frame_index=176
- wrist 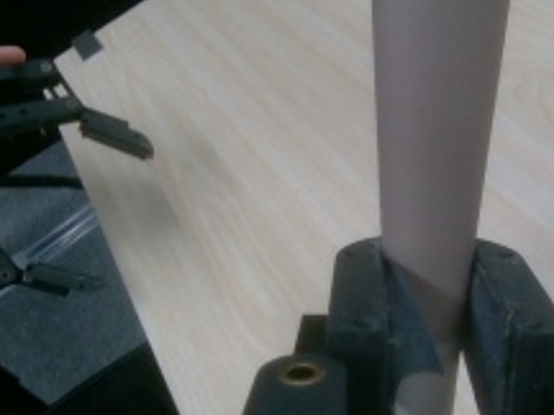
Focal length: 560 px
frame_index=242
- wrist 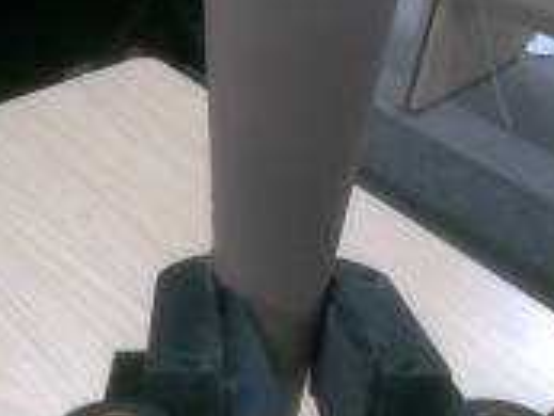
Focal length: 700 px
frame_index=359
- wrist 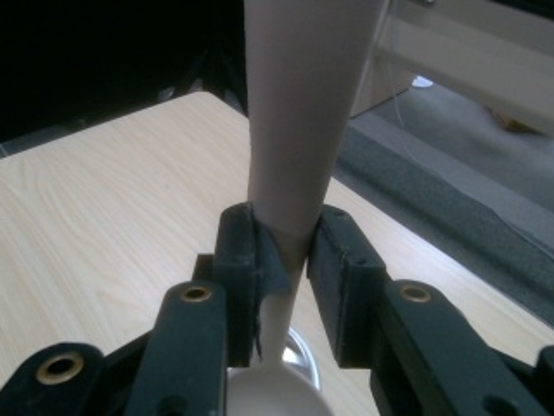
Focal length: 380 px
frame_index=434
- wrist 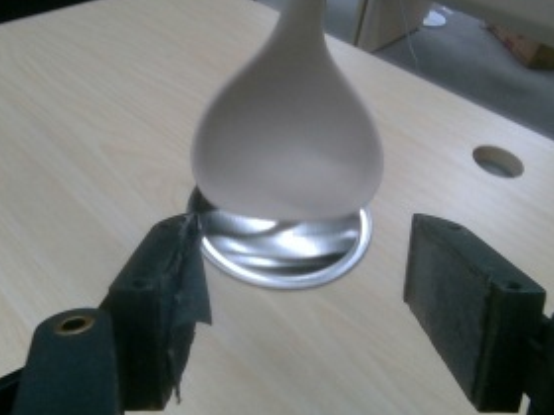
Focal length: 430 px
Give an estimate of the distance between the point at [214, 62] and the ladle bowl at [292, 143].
That's roughly 31.6 centimeters.
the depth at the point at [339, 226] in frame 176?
Roughly 29.7 centimeters from the viewpoint.
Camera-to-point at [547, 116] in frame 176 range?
28.3 centimeters or so.
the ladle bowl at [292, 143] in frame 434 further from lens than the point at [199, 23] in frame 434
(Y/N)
N
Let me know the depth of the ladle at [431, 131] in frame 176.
Maybe 7.0 centimeters.
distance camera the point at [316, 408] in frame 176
6.3 centimeters from the camera.
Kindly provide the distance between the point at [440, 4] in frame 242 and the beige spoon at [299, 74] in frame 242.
Just about 183.0 centimeters.
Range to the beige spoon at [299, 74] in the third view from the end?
6.8 centimeters, roughly.
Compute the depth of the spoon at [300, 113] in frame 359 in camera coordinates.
Maybe 6.9 centimeters.
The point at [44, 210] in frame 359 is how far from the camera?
Maybe 44.5 centimeters.
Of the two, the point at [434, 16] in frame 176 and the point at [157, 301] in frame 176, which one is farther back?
The point at [157, 301] in frame 176, by depth.
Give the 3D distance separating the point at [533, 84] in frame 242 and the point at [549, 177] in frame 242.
Looks like 46.5 centimeters.
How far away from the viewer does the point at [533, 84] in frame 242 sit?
It's 220.3 centimeters away.
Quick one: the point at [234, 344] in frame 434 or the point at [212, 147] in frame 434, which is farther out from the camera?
The point at [234, 344] in frame 434 is the more distant one.
